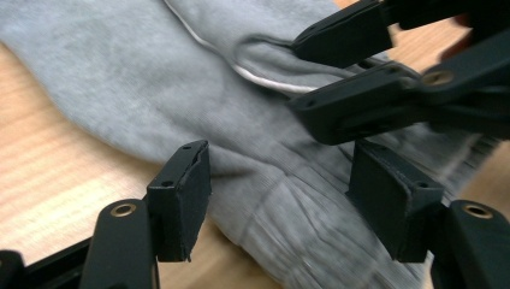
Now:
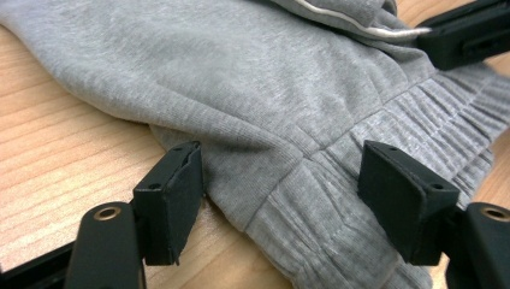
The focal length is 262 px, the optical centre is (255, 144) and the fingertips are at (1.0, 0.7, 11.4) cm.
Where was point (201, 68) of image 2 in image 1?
[195, 95]
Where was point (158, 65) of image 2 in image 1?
[156, 92]
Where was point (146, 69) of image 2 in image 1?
[146, 96]
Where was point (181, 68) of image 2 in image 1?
[177, 95]
